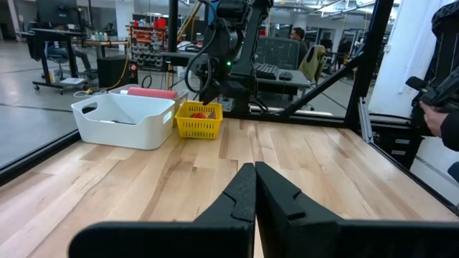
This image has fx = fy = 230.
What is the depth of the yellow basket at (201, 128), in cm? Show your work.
True size ≈ 10.6 cm
Edges: (176, 118), (220, 121)
Apparent size = √((220 - 176)² + (121 - 118)²) = 44 px
Depth = focal length · true size / apparent size = 230 · 10.6 / 44 = 55.4 cm
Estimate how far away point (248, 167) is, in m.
0.10
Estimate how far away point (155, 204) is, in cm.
34.7
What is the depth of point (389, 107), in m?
3.23
